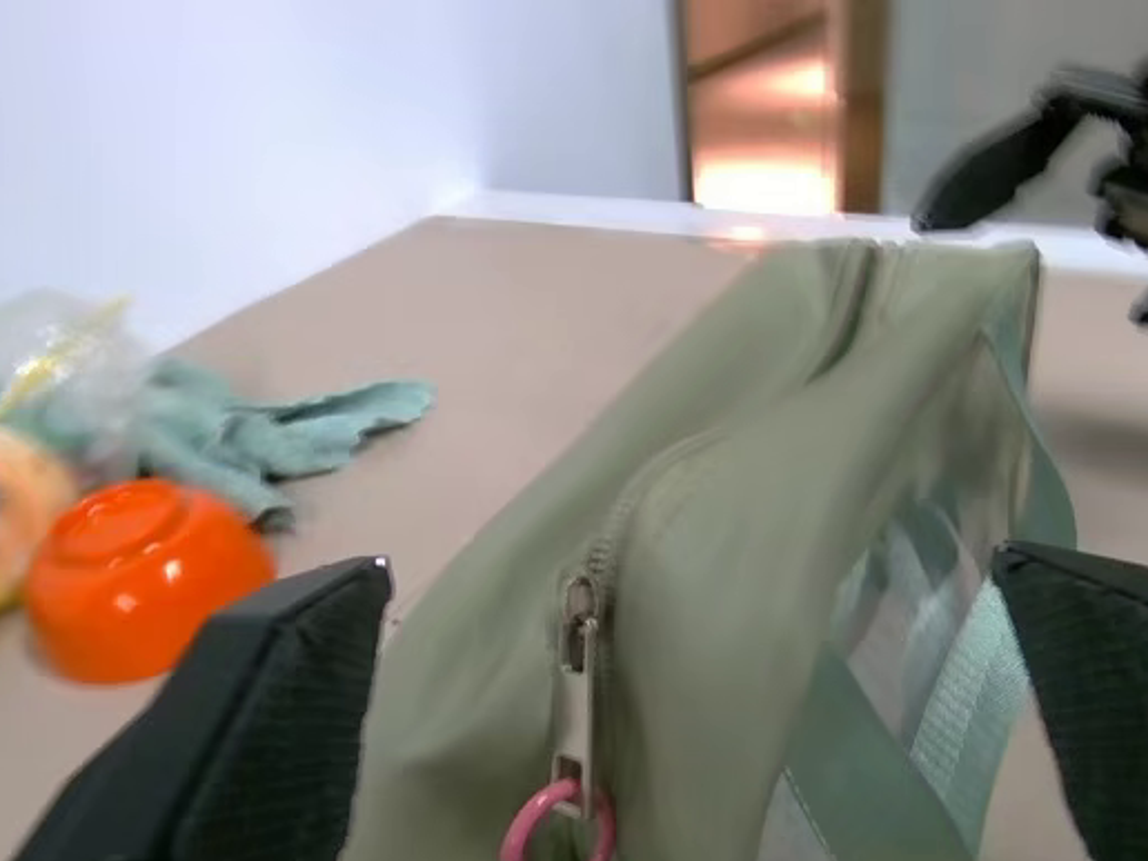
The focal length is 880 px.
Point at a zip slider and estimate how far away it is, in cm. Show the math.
Pixel: (579, 595)
Edge pixels: (573, 817), (576, 577)
Apparent size = √((576 − 573)² + (817 − 577)²) = 240 px
Actual size ≈ 3.8 cm
Distance = focal length × actual size / apparent size = 880 × 3.8 / 240 = 13.9 cm
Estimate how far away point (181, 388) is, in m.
0.511
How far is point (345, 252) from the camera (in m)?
0.781
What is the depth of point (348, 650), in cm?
8.9
